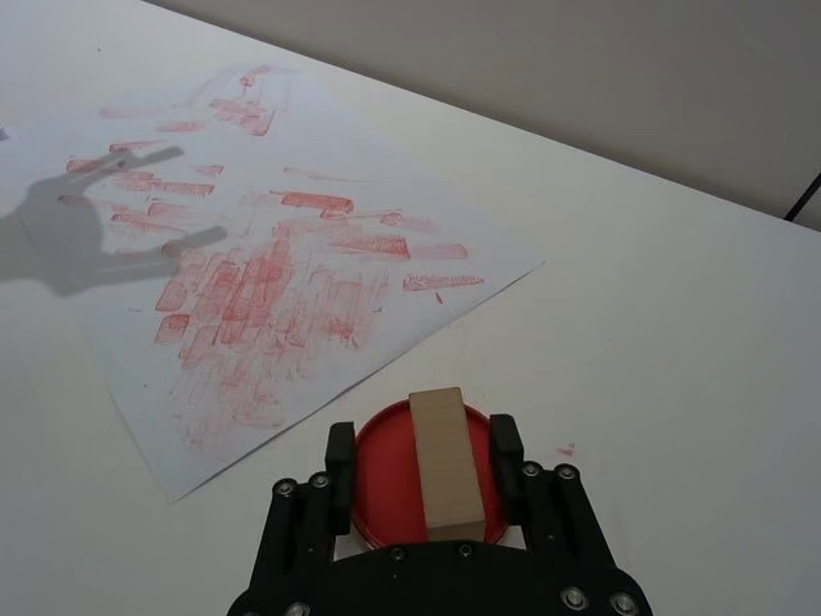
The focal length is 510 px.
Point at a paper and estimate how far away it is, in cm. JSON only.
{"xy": [246, 249], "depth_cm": 27.4}
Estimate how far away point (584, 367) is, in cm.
23.9
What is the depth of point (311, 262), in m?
0.270
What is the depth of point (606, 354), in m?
0.244
